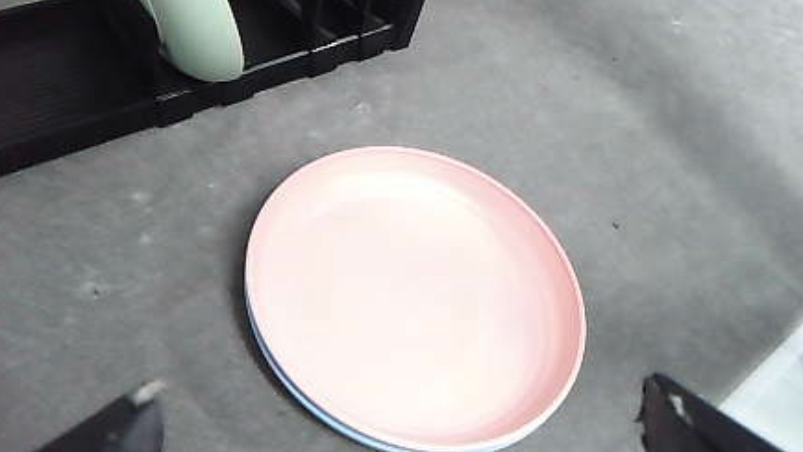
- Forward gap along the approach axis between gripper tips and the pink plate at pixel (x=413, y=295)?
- 0.353 m.
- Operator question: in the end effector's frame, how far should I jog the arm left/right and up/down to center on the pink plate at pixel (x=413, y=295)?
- Right: 0.004 m, down: 0.160 m.
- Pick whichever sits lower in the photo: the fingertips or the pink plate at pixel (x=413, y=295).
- The fingertips.
